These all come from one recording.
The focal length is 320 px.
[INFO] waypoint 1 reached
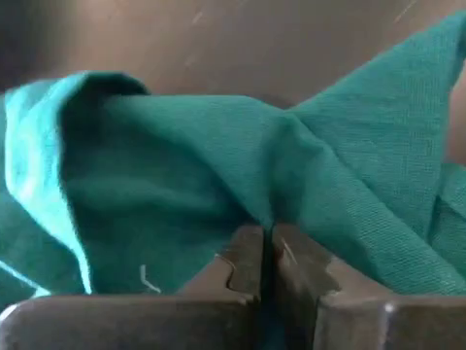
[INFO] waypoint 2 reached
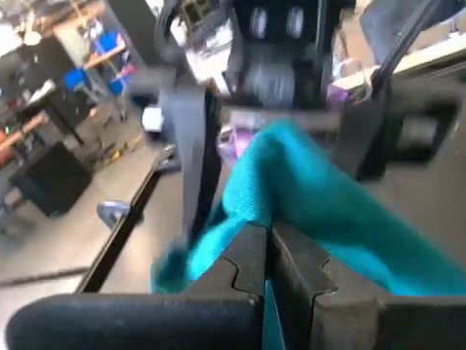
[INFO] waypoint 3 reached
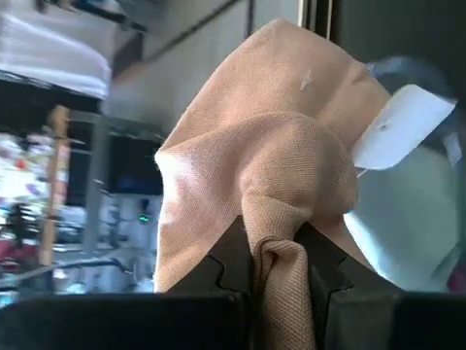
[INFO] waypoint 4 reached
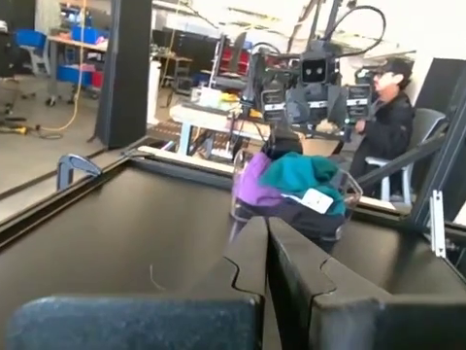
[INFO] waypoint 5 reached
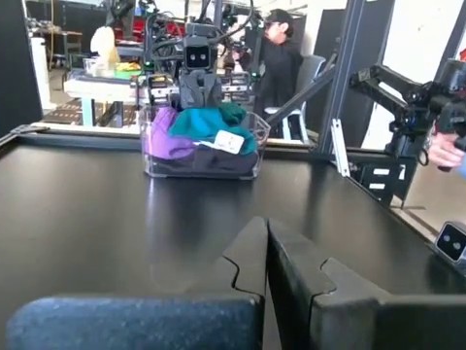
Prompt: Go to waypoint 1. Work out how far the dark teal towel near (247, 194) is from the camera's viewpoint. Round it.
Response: About 9 centimetres.

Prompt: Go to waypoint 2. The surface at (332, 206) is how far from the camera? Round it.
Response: About 11 centimetres.

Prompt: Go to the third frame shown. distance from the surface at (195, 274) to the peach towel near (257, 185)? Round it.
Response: About 3 centimetres.

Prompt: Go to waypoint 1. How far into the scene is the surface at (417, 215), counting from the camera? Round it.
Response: About 9 centimetres.

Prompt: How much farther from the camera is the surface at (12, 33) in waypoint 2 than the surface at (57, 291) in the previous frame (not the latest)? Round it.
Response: 407 centimetres.

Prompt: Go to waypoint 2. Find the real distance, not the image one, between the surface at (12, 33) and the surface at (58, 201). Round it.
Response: About 263 centimetres.

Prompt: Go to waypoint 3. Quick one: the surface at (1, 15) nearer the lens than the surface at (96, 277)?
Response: No.

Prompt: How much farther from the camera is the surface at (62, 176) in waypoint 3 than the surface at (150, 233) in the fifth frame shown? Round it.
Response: 249 centimetres.

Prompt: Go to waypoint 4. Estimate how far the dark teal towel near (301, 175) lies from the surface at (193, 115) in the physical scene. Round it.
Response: About 146 centimetres.

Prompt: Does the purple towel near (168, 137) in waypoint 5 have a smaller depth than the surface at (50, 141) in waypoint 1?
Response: No.

